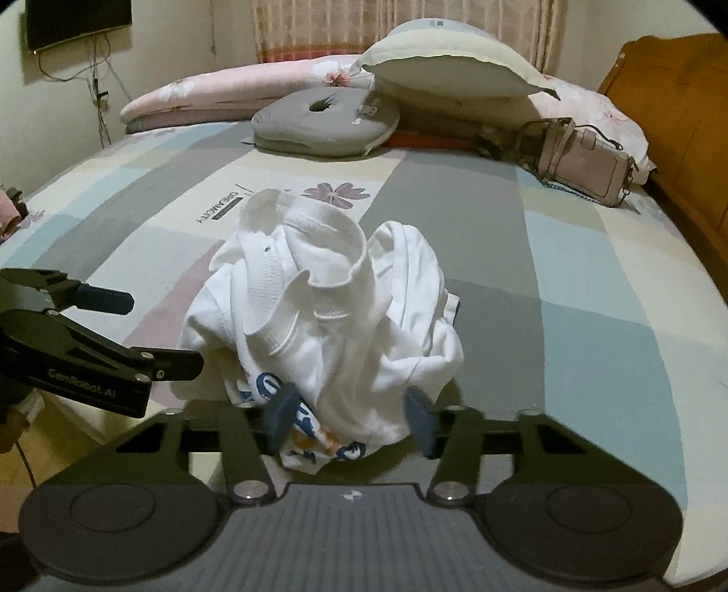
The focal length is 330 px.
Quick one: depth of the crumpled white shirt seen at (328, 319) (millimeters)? 169 mm
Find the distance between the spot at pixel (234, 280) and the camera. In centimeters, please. 20.6 cm
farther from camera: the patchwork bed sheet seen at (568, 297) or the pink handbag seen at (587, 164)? the pink handbag
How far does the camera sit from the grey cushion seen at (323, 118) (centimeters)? 63.6 cm
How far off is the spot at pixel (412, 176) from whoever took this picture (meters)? 0.572 m
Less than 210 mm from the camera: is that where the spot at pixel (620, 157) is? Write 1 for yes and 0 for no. 0
